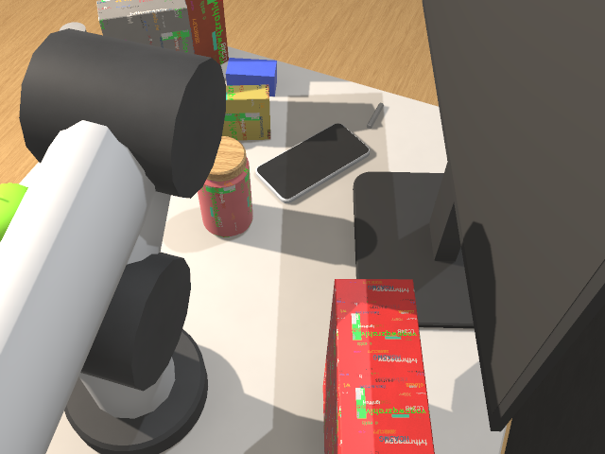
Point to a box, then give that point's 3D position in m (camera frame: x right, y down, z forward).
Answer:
(248, 113), at (-0.070, -0.147, 0.815)

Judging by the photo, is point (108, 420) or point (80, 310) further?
point (108, 420)

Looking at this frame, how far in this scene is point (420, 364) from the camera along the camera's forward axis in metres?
0.439

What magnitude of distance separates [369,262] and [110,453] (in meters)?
0.339

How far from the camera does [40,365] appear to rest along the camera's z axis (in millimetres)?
382

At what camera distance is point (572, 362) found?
111.1 cm

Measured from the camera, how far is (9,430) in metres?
0.368

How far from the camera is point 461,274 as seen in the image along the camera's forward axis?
2.370ft

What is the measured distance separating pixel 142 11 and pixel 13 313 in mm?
465

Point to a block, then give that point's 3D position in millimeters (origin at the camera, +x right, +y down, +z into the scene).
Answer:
(252, 73), at (-69, -215, 882)

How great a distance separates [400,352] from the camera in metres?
0.445

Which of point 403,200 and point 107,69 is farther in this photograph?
point 403,200

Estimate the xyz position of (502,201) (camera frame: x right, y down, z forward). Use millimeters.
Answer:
(145, -18, 458)

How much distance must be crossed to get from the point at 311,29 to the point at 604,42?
83.20 inches

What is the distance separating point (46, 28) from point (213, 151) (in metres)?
2.091

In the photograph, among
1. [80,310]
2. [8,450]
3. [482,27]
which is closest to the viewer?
[8,450]

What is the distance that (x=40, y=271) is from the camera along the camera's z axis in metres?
0.391

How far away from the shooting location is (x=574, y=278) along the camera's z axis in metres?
0.335

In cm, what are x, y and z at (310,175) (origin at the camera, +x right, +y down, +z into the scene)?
(1.0, -6.6, 81.0)
